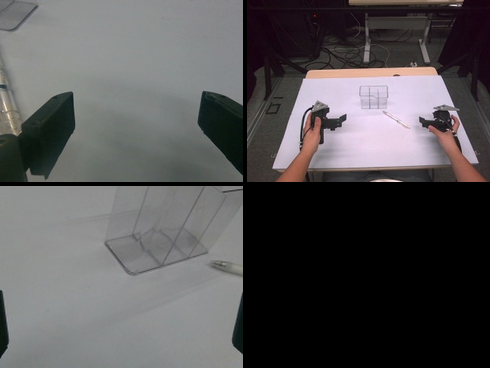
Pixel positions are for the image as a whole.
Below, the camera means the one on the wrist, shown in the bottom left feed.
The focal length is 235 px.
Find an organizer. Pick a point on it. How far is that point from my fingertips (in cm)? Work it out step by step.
Where the fingertips would meet: at (125, 301), depth ≈ 11.2 cm
Organizer: at (175, 216), depth ≈ 20.0 cm
Forward = object depth - fingertip depth = 20.0 - 11.2 = 8.8 cm
Right of the fingertips ≈ 5.1 cm
Down from the fingertips ≈ -7.1 cm
Straight-line distance = √(forward² + right² + down²) = √(8.8² + 5.1² + (-7.1)²) = 12.4 cm
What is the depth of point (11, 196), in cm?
29.3
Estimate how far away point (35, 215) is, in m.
0.277
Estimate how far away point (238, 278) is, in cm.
27.7
